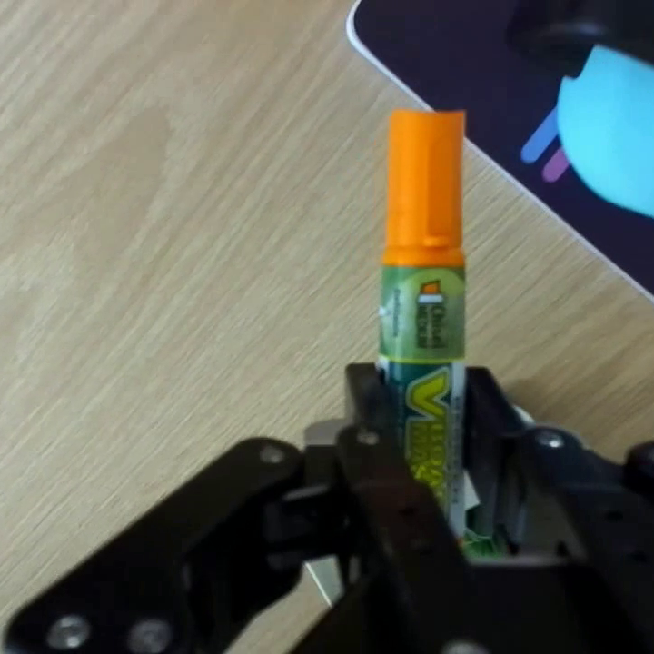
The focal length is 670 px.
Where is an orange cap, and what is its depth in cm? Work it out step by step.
Position in the image: (426, 186)
Edge pixels: (423, 267), (425, 111)
Apparent size = sqrt((425 - 423)^2 + (267 - 111)^2) = 156 px
Physical size: about 3.5 cm
Depth = focal length * physical size / apparent size = 670 * 3.5 / 156 = 15.0 cm
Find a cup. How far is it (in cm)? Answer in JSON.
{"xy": [639, 136], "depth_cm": 22.5}
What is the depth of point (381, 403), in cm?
14.3
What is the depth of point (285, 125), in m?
0.300
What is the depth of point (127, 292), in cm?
32.3
